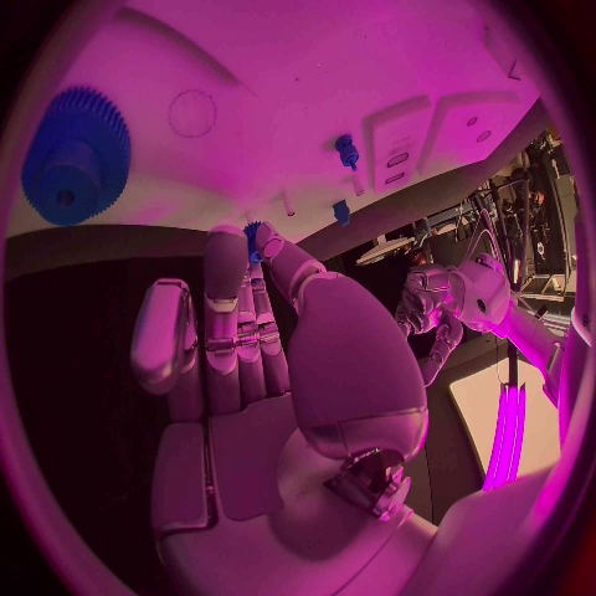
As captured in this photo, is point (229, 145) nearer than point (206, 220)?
Yes

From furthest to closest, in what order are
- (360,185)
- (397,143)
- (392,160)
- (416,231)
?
(416,231) → (360,185) → (392,160) → (397,143)

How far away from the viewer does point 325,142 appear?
0.320 feet

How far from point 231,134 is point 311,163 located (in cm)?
6.8

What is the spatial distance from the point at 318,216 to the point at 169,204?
0.599 ft

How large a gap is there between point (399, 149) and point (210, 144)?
0.476ft

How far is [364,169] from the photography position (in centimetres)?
14.0

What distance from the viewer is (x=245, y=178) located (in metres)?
0.106

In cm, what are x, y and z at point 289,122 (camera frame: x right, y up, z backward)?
(-0.2, 8.0, -7.5)

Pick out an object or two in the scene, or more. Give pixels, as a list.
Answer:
- toothed gear (75,158)

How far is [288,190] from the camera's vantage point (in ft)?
0.463

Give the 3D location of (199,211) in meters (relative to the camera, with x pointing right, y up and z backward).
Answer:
(-0.076, 0.056, -0.116)

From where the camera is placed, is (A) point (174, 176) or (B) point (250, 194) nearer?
(A) point (174, 176)

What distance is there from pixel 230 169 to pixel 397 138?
0.415 ft

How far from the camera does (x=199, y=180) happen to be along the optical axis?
8.8 cm

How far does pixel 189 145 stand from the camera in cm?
6.3

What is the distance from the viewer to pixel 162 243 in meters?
0.130

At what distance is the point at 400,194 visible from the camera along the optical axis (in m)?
0.224
